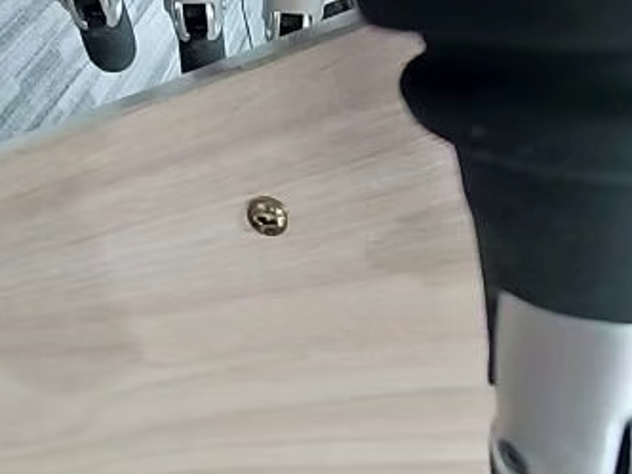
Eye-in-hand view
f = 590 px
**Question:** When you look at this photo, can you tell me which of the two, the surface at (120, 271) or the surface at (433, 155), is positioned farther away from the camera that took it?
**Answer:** The surface at (120, 271).

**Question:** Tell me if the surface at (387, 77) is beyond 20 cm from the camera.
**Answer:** No.

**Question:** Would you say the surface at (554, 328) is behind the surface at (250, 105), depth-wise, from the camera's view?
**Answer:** No.

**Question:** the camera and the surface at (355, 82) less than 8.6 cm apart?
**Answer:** No.

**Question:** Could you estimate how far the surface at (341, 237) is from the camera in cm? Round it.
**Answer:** 14 cm.

